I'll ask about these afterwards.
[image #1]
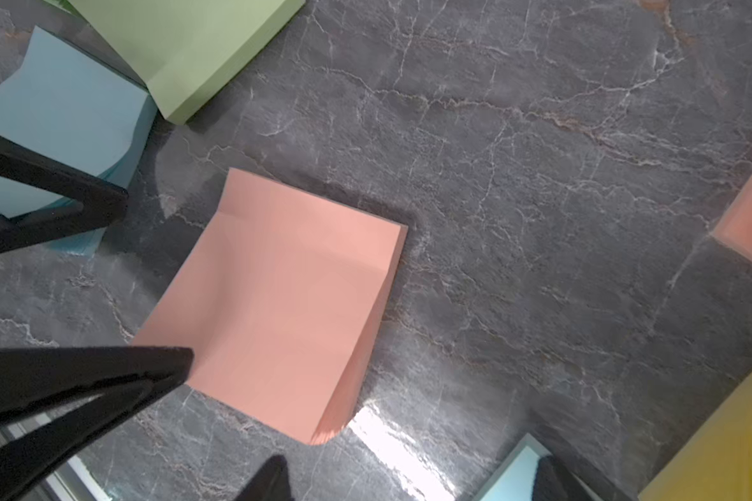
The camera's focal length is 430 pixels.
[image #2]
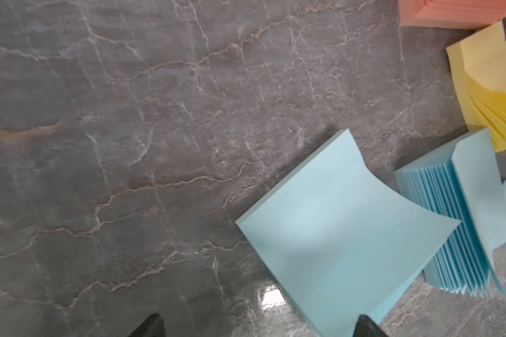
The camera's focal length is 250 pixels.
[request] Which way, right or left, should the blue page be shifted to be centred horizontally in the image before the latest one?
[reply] right
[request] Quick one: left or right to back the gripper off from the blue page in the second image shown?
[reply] left
